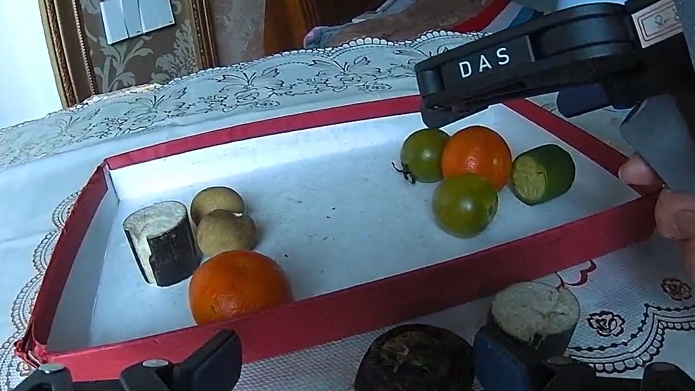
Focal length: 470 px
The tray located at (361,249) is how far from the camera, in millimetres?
Around 245 millimetres

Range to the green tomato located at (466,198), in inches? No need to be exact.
Around 9 inches

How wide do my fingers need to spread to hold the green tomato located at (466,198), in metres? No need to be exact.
Around 0.03 metres

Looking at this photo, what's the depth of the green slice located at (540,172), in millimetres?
Around 256 millimetres

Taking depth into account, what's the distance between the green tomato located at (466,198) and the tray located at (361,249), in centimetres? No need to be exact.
Around 6 centimetres

